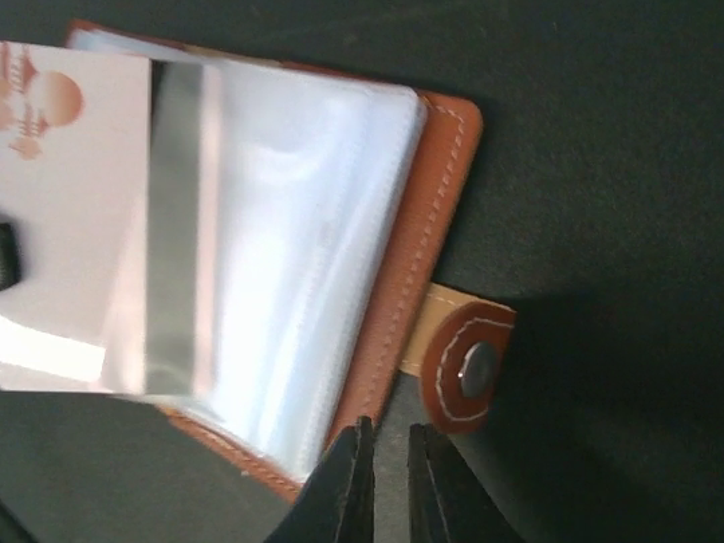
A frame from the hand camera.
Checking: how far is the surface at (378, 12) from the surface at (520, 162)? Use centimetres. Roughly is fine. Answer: 6 cm
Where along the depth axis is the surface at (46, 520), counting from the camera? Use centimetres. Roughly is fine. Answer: 17 cm
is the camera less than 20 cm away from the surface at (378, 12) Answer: yes
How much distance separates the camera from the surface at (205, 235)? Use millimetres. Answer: 134 mm
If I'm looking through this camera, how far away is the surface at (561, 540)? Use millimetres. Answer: 102 mm
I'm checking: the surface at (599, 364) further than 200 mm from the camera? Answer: no
